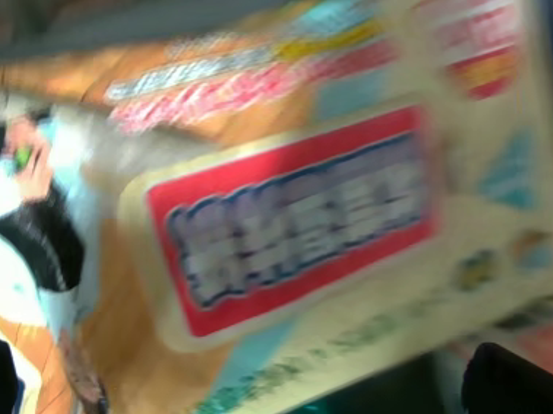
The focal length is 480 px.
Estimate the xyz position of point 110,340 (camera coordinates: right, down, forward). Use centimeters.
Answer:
(-4.3, 3.4, 11.8)

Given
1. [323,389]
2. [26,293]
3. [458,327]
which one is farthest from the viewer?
[458,327]

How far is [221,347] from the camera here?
0.13 metres

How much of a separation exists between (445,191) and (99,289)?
0.11 meters

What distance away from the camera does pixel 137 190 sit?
4.63 inches

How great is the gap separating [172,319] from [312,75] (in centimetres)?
7.7

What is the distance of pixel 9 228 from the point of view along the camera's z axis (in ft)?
0.37

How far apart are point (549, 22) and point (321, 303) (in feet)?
0.41

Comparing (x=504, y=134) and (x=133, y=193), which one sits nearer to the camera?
(x=133, y=193)

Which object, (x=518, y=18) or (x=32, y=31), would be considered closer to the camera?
(x=32, y=31)

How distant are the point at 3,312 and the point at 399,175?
11.8cm

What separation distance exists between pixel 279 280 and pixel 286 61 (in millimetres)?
61

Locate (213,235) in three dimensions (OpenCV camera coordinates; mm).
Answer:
(-17, 7, 124)

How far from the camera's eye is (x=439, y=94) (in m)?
0.15

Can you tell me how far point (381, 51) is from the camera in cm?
14.3

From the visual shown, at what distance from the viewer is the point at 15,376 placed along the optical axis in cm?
10.0

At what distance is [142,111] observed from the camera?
119mm

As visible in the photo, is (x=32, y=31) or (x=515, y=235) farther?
(x=515, y=235)

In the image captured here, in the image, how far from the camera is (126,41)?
0.13 metres

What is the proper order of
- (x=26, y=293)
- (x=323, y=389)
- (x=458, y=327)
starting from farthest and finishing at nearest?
(x=458, y=327), (x=323, y=389), (x=26, y=293)

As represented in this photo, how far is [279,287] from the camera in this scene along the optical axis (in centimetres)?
13.3

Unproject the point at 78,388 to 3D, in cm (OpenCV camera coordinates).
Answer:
(-5.3, 4.8, 12.1)

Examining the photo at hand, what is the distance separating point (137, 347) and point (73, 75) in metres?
0.07
